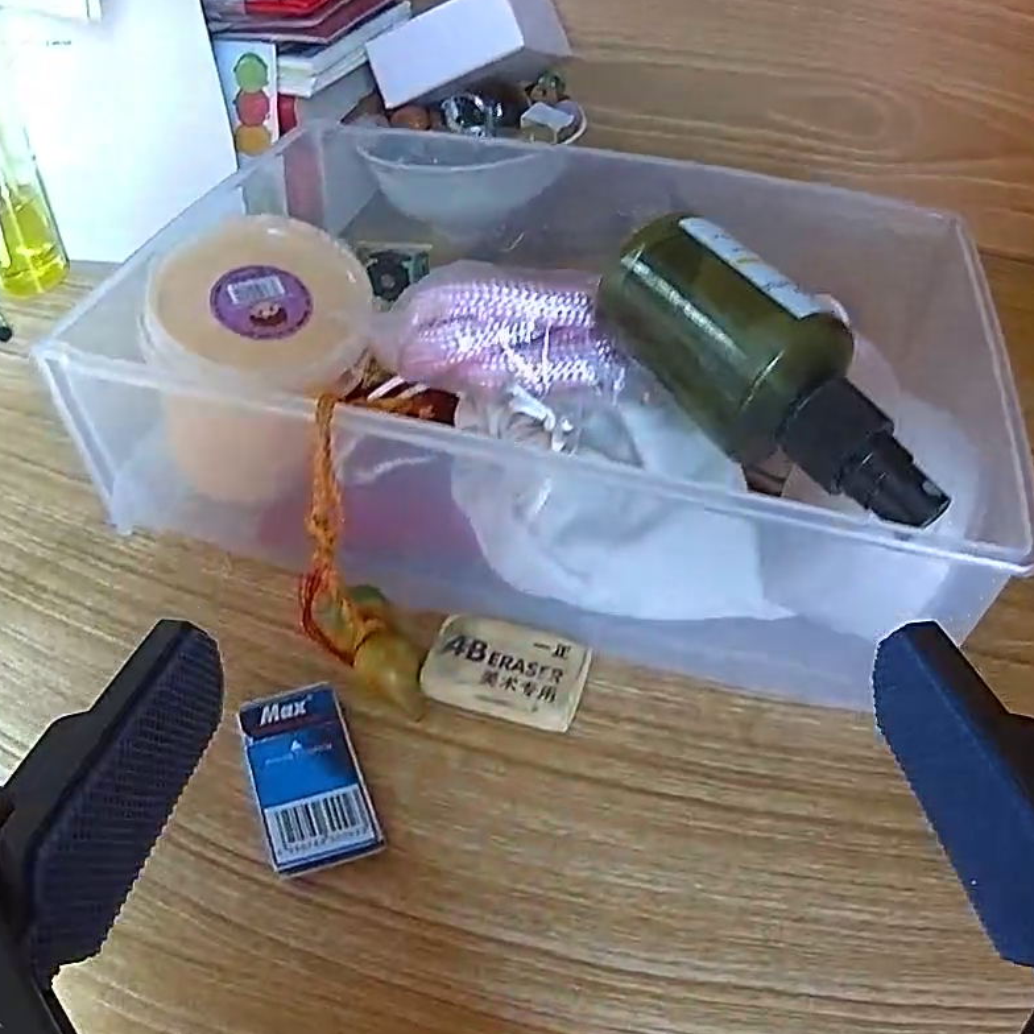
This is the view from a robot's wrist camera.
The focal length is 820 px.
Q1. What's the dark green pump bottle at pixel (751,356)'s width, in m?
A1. 0.039 metres

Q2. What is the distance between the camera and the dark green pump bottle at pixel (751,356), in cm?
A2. 16.9 centimetres

